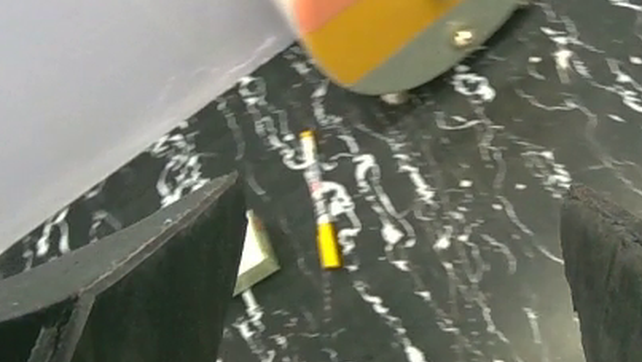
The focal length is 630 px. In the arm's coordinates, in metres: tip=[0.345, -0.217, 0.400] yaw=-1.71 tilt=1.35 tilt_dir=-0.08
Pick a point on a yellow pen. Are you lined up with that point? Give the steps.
Yellow pen: pixel (327, 236)
Going straight down, the gripper lands at: (537, 359)
Error right in the picture ≈ -0.179 m
Error up in the picture ≈ 0.108 m
Picture right, in the arm's axes = (cos(yaw), sin(yaw)) = (cos(-1.71), sin(-1.71)) = (-0.139, -0.990)
Picture up, in the arm's axes = (-sin(yaw), cos(yaw)) = (0.990, -0.139)
Move = error right * picture right + error up * picture up = -0.179 * (-0.139, -0.990) + 0.108 * (0.990, -0.139) = (0.132, 0.162) m
Target = tip + move = (0.345, -0.217) + (0.132, 0.162) = (0.477, -0.055) m
Length of the move = sqrt(0.132^2 + 0.162^2) = 0.209 m
Lined up (within 0.02 m)? 0.209 >= 0.02, so no
